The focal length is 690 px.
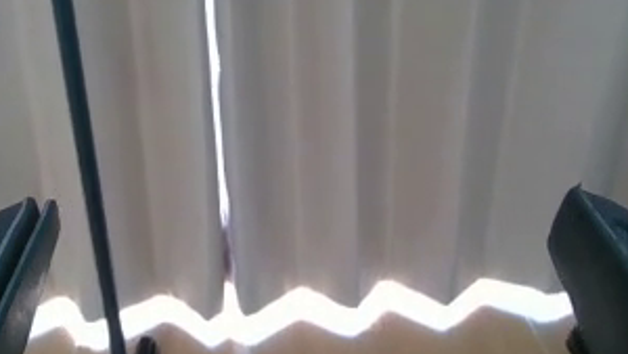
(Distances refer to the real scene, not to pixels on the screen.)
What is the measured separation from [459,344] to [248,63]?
1.957 ft

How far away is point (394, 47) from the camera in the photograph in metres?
1.06

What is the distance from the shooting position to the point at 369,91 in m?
1.07

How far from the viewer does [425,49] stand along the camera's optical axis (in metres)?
1.06

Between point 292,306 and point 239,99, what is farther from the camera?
point 292,306

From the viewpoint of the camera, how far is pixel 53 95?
40.88 inches

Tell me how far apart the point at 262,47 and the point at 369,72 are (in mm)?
164

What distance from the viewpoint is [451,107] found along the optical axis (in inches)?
42.74

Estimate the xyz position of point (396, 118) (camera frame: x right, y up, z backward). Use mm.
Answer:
(126, 91, -1114)

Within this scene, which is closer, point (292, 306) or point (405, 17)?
point (405, 17)

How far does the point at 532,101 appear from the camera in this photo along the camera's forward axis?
3.685 ft

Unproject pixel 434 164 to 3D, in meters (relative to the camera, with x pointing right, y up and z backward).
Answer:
(0.189, 0.019, -1.137)

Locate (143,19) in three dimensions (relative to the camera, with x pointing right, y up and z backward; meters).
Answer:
(-0.256, 0.233, -1.028)

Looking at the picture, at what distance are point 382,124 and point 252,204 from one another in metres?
0.25

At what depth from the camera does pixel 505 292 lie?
4.190 ft

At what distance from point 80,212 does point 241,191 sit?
27.3 centimetres

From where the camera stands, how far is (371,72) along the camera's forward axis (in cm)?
106.0

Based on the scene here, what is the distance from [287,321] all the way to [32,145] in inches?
21.16

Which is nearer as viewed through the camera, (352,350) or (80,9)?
(80,9)

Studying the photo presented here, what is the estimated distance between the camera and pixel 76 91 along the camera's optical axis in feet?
2.48

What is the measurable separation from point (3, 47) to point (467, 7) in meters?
0.68
